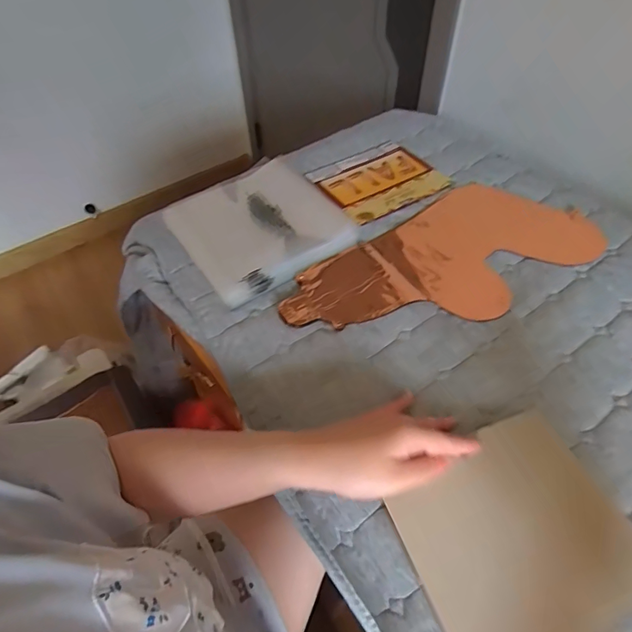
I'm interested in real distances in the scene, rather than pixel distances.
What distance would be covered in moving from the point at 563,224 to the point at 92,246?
150.8 cm

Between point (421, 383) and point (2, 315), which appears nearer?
point (421, 383)

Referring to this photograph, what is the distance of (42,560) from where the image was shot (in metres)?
0.233

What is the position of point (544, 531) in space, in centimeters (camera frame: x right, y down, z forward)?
(21.0, 19.8, 38.7)

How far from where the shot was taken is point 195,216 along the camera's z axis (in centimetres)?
60.4

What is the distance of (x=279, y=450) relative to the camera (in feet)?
1.213

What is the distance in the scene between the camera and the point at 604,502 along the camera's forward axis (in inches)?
15.04

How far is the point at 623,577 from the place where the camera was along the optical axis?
13.73 inches

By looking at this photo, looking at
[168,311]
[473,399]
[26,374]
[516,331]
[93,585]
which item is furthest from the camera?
[26,374]

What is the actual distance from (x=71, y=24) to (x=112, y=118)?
0.478 m

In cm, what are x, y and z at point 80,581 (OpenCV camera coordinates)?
(-13.5, 15.2, 24.1)

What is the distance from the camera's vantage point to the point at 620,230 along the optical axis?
0.593m

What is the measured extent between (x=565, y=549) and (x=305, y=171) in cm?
59.8

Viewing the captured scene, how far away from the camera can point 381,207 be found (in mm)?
645

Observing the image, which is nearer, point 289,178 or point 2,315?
point 289,178

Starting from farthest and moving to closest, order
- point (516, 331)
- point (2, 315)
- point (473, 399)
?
point (2, 315) → point (516, 331) → point (473, 399)

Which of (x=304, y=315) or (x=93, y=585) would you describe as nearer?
(x=93, y=585)

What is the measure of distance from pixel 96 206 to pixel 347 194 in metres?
1.233

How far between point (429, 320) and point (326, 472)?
239mm

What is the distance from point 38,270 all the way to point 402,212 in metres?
1.371

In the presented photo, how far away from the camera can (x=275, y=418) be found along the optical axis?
0.450 metres

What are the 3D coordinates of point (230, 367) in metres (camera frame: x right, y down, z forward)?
(-0.097, 0.058, 0.476)

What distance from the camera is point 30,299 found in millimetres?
1407
